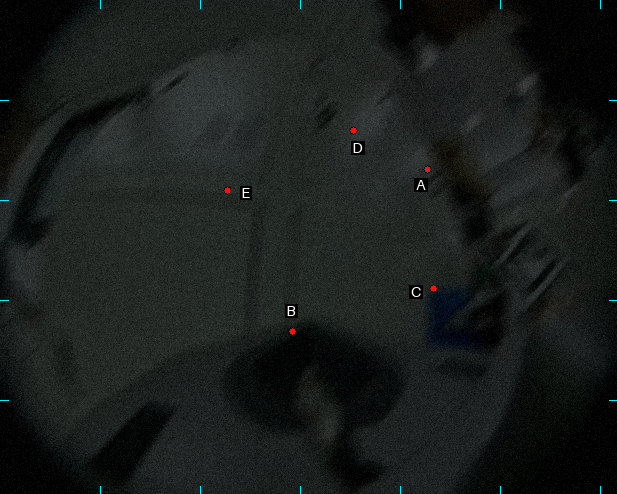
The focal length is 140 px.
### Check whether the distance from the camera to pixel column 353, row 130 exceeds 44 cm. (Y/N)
N

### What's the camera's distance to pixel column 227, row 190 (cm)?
Around 11.4 cm.

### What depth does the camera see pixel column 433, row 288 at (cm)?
19.8 cm.

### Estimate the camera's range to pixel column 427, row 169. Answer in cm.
The camera is 34.8 cm from pixel column 427, row 169.

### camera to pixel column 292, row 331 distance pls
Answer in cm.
It's roughly 7.2 cm from the lens.

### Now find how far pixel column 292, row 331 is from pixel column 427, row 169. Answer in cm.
Somewhere around 55.7 cm.

